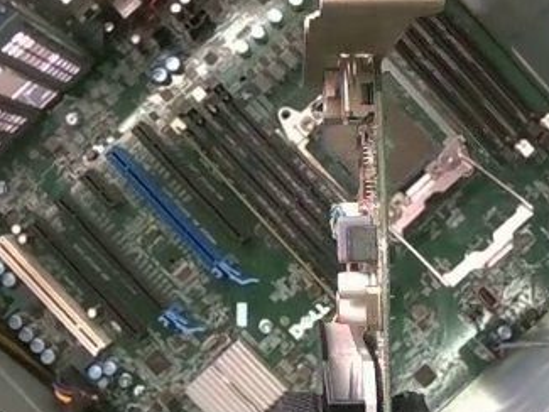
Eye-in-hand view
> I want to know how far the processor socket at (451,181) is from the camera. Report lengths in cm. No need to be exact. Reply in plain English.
The processor socket at (451,181) is at a depth of 37 centimeters.
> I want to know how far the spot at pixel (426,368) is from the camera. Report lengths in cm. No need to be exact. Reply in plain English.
The spot at pixel (426,368) is at a depth of 39 centimeters.
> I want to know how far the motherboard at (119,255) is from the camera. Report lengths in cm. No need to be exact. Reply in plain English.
The motherboard at (119,255) is at a depth of 39 centimeters.
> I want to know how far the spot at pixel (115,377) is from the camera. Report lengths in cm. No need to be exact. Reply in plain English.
The spot at pixel (115,377) is at a depth of 39 centimeters.
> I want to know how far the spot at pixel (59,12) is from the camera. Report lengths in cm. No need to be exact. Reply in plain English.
The spot at pixel (59,12) is at a depth of 35 centimeters.
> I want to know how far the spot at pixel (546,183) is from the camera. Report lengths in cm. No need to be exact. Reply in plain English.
The spot at pixel (546,183) is at a depth of 38 centimeters.
